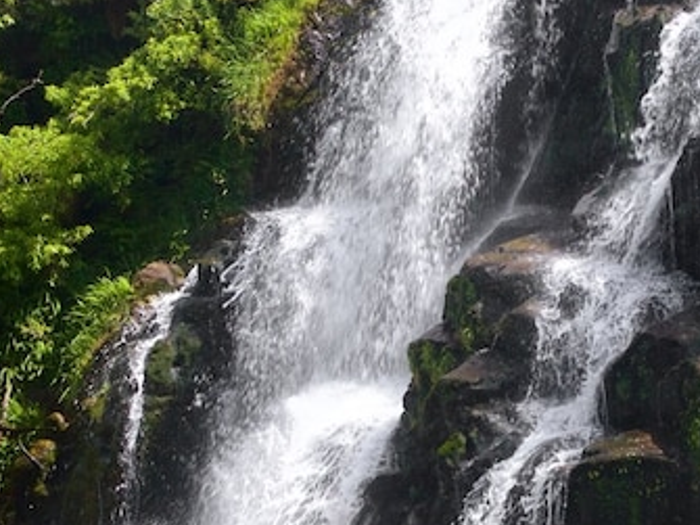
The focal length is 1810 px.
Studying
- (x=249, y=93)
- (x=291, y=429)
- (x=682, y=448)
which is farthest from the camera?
(x=249, y=93)

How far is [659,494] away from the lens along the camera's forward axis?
62.7ft

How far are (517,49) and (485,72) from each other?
594mm

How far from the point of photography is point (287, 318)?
25.6m

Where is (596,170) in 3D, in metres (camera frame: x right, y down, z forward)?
(3.32, -1.24, 24.26)

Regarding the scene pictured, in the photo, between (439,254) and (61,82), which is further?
(61,82)

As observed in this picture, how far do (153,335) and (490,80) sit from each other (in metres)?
6.15

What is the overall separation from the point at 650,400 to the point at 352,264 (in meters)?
7.13

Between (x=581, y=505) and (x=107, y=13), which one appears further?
(x=107, y=13)

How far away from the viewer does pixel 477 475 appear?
2036 cm

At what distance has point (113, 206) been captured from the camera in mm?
28642

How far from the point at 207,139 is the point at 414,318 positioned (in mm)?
5610

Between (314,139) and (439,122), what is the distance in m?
2.37

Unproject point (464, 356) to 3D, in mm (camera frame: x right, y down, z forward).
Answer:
(1382, 1130, 21811)

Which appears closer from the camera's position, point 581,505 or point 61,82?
point 581,505

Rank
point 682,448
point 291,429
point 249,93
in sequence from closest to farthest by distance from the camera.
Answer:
1. point 682,448
2. point 291,429
3. point 249,93

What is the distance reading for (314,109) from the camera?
28.6m

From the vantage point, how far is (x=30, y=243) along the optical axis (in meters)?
26.6

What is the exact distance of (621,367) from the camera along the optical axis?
792 inches

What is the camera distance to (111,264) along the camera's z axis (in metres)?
28.2

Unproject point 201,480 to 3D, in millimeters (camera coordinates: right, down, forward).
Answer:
(-1907, 2827, 24209)

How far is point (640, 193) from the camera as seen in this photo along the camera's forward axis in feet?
74.7

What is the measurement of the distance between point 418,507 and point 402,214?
6474 millimetres
